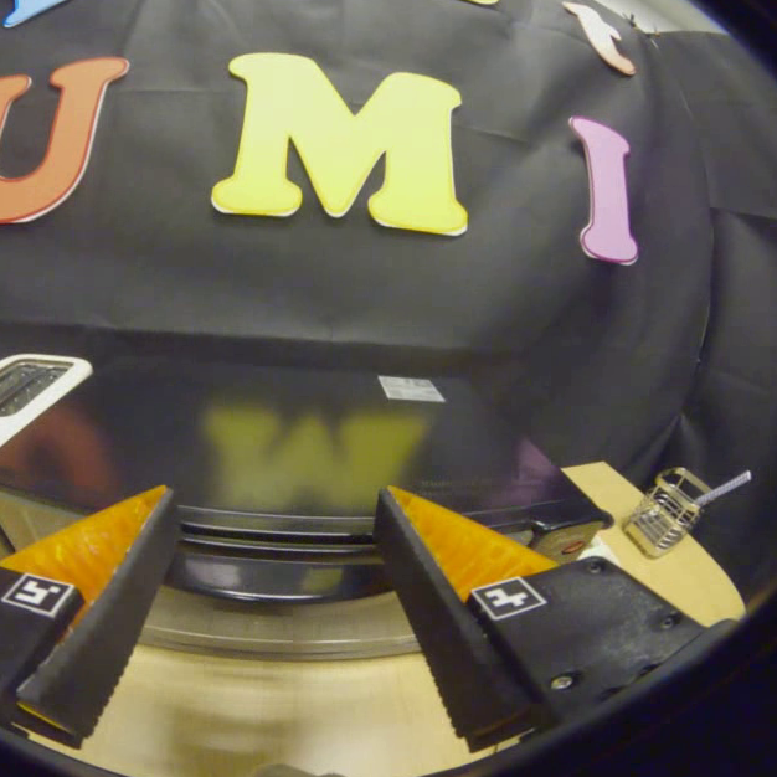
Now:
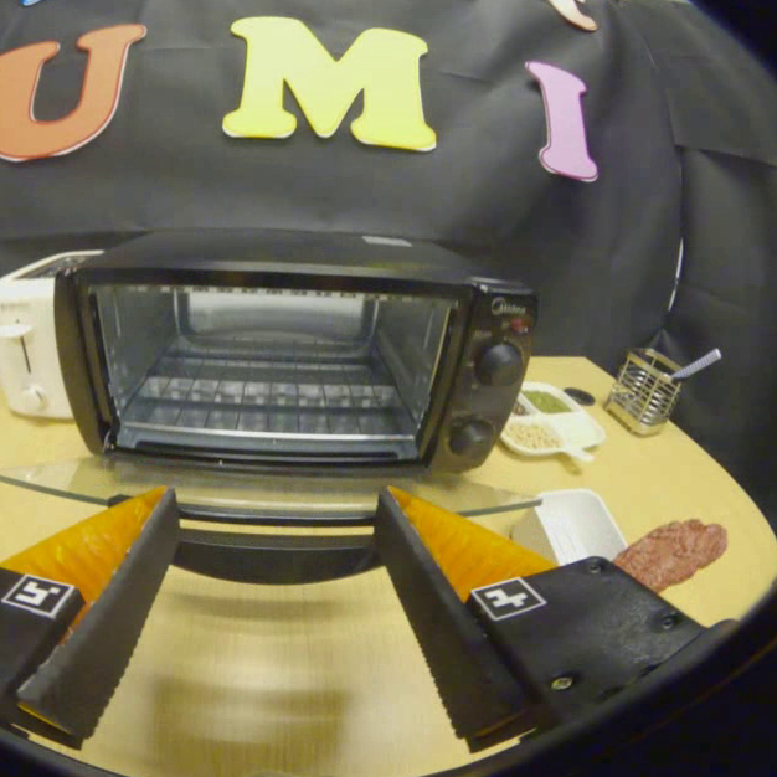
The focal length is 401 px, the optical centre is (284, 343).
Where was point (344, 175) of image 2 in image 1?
[356, 267]
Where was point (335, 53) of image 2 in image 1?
[353, 104]
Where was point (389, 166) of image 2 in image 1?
[410, 256]
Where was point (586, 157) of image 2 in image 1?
[628, 235]
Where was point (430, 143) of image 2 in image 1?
[460, 225]
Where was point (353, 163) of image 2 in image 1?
[368, 251]
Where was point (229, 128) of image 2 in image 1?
[219, 201]
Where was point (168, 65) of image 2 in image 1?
[151, 112]
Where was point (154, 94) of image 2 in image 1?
[132, 150]
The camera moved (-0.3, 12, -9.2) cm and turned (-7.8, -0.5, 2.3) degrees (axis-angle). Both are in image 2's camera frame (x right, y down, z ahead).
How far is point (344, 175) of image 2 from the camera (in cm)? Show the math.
Match in image 1: (356, 267)
Lens distortion: too large to triangulate
Estimated depth ≈ 58.0 cm
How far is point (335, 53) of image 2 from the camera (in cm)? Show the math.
Match in image 1: (353, 104)
Lens distortion: too large to triangulate
Estimated depth ≈ 50.0 cm
